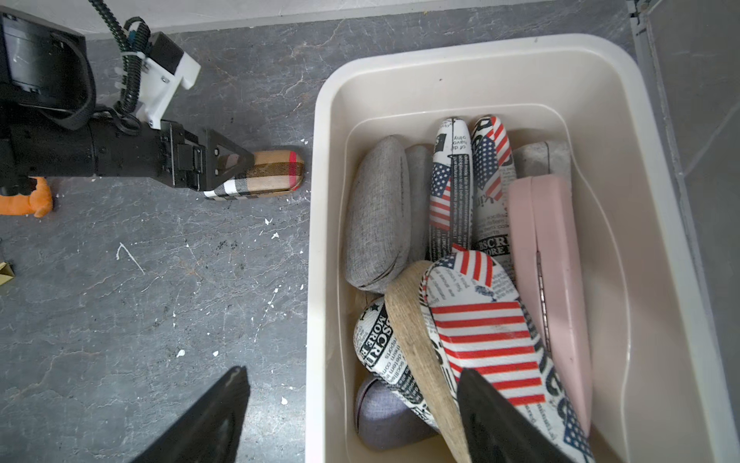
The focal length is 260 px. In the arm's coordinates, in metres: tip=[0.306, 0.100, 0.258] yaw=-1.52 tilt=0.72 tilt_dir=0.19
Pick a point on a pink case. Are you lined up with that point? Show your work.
Pink case: at (540, 206)
Spot straight below the gripper: (374, 340)
Offset right in the picture ≈ 0.107 m
Offset up in the picture ≈ 0.082 m
Picture right, in the arm's axes = (cos(yaw), sin(yaw)) = (cos(-1.52), sin(-1.52)) = (0.051, -0.999)
Picture up, in the arm's axes = (-sin(yaw), cos(yaw)) = (0.999, 0.051)
Move = offset right × picture right + offset up × picture up = 0.107 × (0.051, -0.999) + 0.082 × (0.999, 0.051) = (0.087, -0.103) m
Target = tip + move = (0.306, 0.100) + (0.087, -0.103) = (0.393, -0.003) m
Distance to move = √(0.087² + (-0.103)²) = 0.135 m
Lined up (within 0.02 m)? 0.135 ≥ 0.02, so no
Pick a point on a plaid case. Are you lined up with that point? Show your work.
Plaid case: at (273, 177)
Spot straight below the gripper: (374, 340)
Offset right in the picture ≈ -0.142 m
Offset up in the picture ≈ 0.178 m
Picture right, in the arm's axes = (cos(yaw), sin(yaw)) = (cos(-1.52), sin(-1.52)) = (0.051, -0.999)
Picture up, in the arm's axes = (-sin(yaw), cos(yaw)) = (0.999, 0.051)
Move = offset right × picture right + offset up × picture up = -0.142 × (0.051, -0.999) + 0.178 × (0.999, 0.051) = (0.171, 0.151) m
Target = tip + move = (0.306, 0.100) + (0.171, 0.151) = (0.477, 0.251) m
Distance to move = √(0.171² + 0.151²) = 0.228 m
Lined up (within 0.02 m)? 0.228 ≥ 0.02, so no
